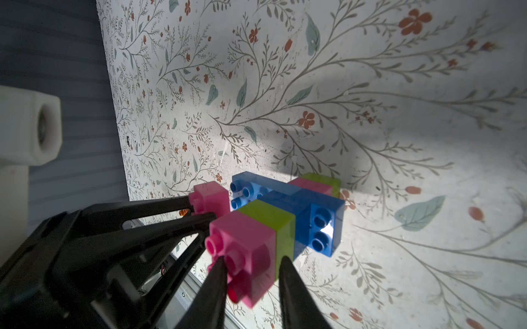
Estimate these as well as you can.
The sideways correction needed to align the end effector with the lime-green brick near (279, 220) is 0.012 meters right.
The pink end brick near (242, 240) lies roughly 0.019 meters from the fingertips.
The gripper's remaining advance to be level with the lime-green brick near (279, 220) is 0.016 meters.
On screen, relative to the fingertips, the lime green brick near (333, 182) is higher.
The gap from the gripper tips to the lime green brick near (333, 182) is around 0.099 meters.
